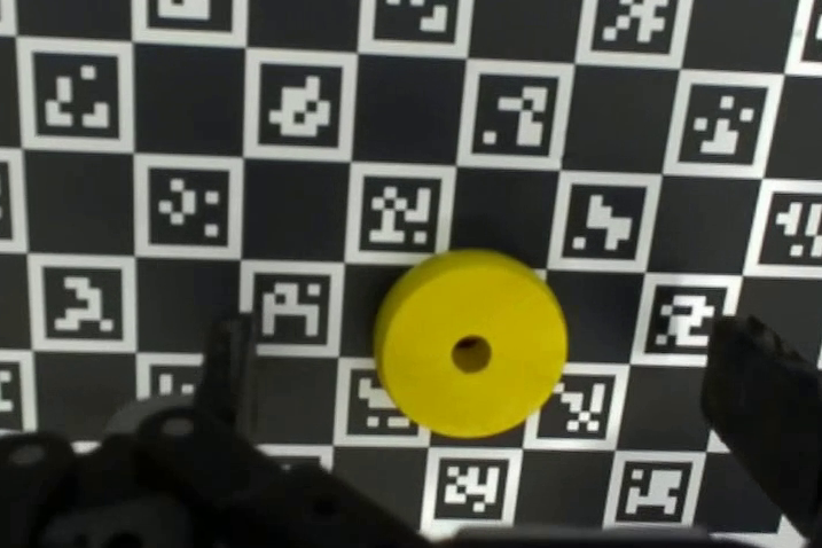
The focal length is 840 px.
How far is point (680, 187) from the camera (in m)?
0.16
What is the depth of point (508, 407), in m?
0.16
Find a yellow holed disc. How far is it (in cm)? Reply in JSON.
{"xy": [472, 314], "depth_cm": 15.6}
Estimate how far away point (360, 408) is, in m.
0.17
